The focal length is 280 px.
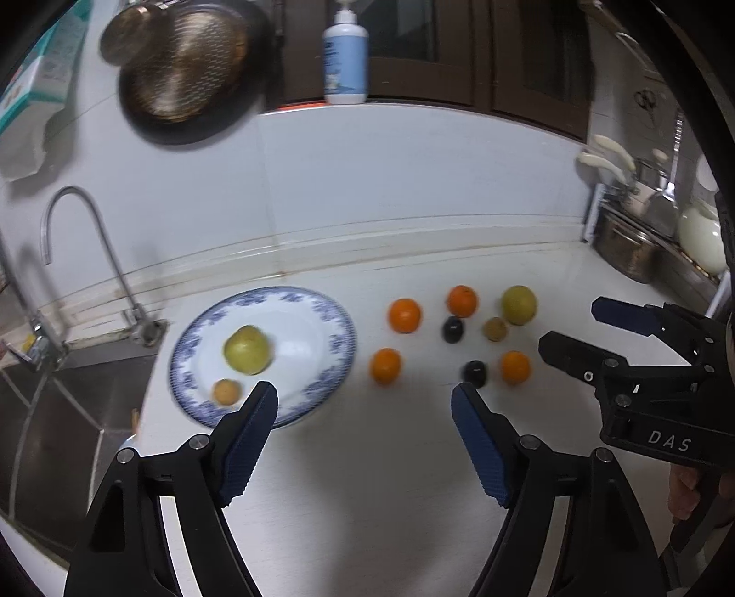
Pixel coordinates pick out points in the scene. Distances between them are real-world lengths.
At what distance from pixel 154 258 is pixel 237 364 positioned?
0.901ft

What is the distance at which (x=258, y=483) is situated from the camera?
0.189 metres

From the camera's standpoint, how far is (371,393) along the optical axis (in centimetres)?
26.3

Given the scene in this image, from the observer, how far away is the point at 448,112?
340mm

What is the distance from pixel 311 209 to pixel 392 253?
0.151m

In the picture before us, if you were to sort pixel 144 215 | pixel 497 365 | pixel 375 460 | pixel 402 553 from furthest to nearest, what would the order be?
1. pixel 144 215
2. pixel 497 365
3. pixel 375 460
4. pixel 402 553

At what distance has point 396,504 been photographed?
0.588 feet

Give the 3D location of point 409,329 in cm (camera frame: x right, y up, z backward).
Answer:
(5.2, -2.0, -31.7)

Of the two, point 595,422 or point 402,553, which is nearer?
point 402,553

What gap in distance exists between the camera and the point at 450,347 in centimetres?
30.6

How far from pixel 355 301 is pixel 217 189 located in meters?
0.257

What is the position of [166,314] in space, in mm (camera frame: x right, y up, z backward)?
(-312, -4, -368)

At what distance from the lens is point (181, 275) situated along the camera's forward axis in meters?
0.383

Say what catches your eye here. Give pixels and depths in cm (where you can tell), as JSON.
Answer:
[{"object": "sink", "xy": [69, 400]}, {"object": "small brown fruit", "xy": [226, 391], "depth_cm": 24.1}, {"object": "yellow-green fruit", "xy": [247, 349], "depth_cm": 26.1}]

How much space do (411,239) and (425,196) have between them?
0.255 feet

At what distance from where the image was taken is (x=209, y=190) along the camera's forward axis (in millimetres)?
333

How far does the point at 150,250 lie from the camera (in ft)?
1.159

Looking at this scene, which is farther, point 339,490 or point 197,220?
point 197,220
